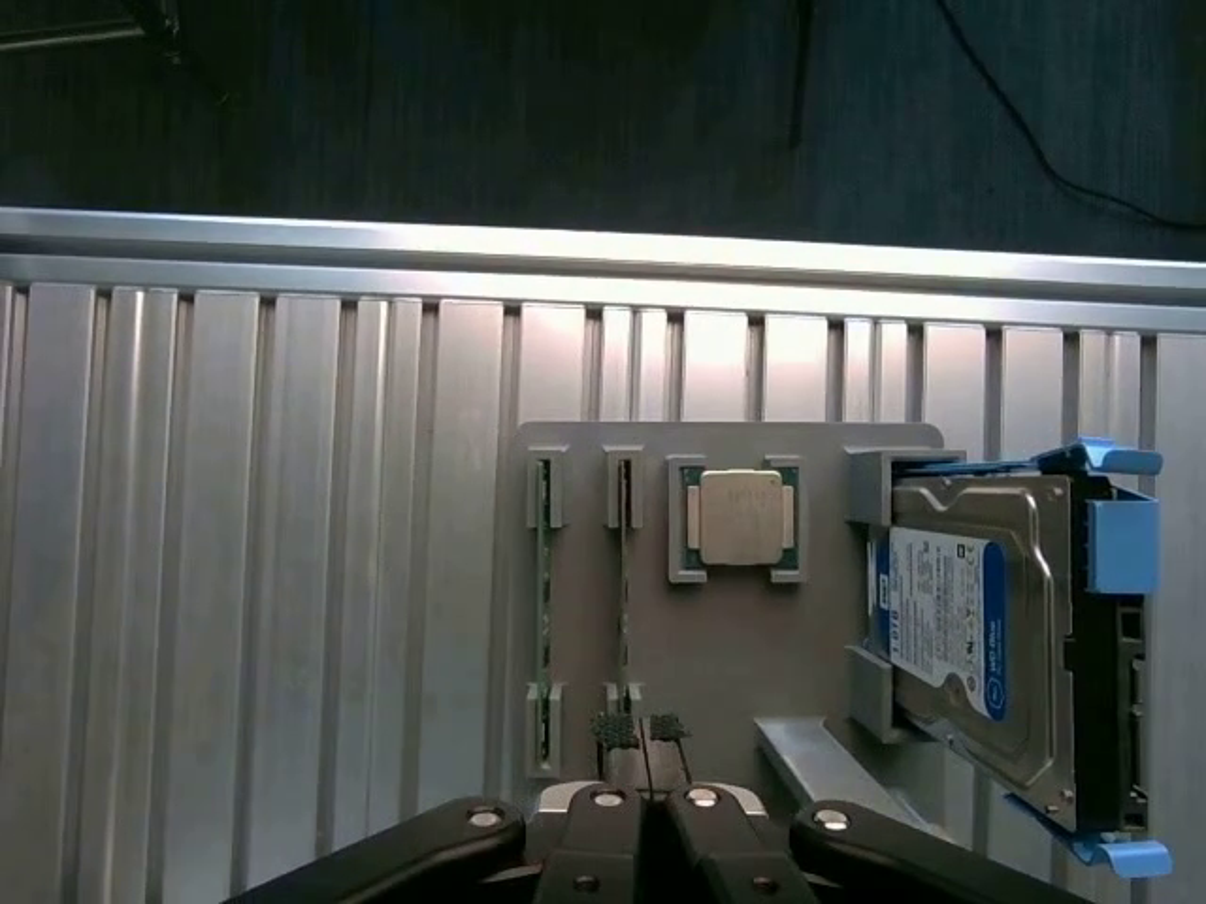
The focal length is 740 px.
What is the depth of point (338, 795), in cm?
35.0
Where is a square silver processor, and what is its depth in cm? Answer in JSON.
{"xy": [743, 507], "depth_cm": 34.0}
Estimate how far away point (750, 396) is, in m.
0.365
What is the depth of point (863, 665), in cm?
33.7
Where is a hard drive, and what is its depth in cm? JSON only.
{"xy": [1014, 660], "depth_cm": 23.0}
